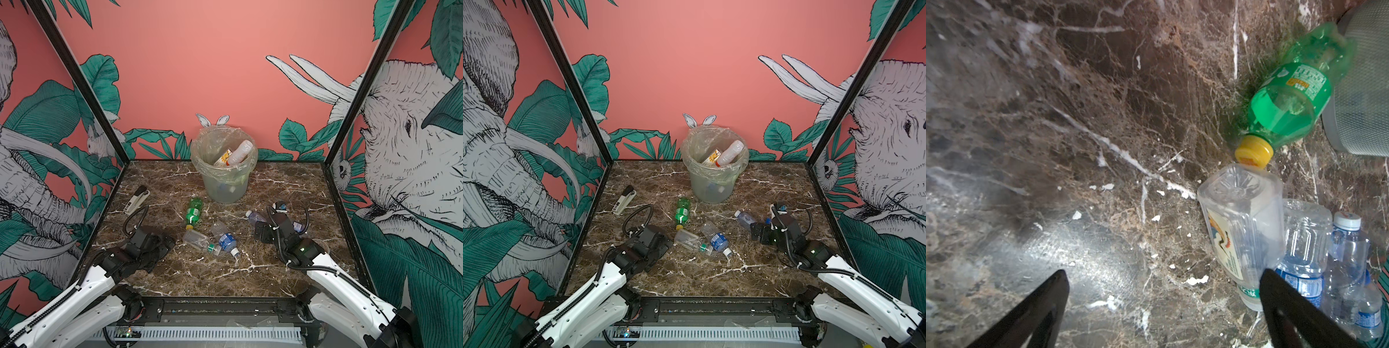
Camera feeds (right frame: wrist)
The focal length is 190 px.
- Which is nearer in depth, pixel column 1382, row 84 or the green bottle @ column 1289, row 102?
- the green bottle @ column 1289, row 102
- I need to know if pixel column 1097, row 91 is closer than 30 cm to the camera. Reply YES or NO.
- YES
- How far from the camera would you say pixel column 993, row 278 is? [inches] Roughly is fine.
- around 5 in
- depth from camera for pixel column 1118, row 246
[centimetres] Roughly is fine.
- around 17 cm
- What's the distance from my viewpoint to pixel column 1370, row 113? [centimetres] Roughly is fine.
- around 24 cm
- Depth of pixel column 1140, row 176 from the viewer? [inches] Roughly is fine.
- around 7 in
